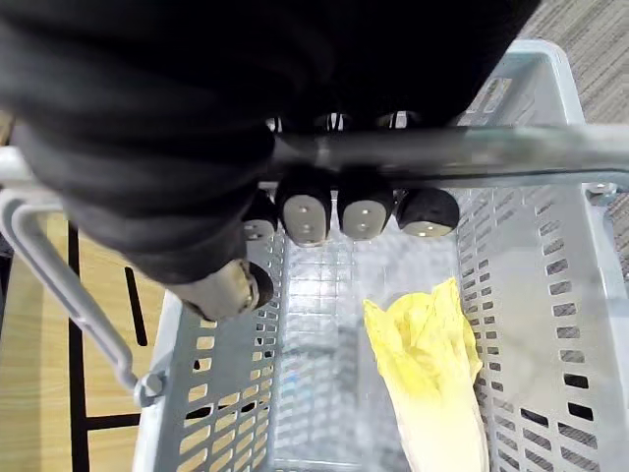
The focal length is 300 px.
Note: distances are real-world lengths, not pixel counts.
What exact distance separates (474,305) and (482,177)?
241 millimetres

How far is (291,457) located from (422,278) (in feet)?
0.76

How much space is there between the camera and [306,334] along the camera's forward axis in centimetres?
33.2

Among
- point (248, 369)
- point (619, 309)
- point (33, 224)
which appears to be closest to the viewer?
point (33, 224)

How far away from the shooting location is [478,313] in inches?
11.06

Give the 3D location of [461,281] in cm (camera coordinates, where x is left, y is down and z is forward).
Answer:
(-16.6, 3.6, 31.8)

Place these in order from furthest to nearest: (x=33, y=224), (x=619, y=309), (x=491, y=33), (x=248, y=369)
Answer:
1. (x=248, y=369)
2. (x=619, y=309)
3. (x=33, y=224)
4. (x=491, y=33)

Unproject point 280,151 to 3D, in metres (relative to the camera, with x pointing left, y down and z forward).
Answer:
(0.007, -0.028, 0.086)

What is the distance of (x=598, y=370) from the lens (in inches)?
6.11

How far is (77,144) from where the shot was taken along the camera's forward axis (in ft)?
0.15

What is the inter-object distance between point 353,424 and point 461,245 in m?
0.22

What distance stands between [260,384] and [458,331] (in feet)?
0.62

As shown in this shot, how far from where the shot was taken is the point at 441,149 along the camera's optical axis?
0.08 metres

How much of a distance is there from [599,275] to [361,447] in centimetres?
25.4

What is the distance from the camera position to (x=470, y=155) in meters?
0.08

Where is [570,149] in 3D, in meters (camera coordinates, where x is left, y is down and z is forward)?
(-0.074, -0.027, 0.082)

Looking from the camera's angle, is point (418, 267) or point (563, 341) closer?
point (563, 341)

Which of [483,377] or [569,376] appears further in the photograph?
[483,377]

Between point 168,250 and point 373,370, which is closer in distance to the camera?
point 168,250

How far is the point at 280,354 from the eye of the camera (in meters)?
0.33

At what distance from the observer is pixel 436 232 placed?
9.7 cm

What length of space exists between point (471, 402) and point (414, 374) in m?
0.05

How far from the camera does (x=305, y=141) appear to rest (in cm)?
8.5
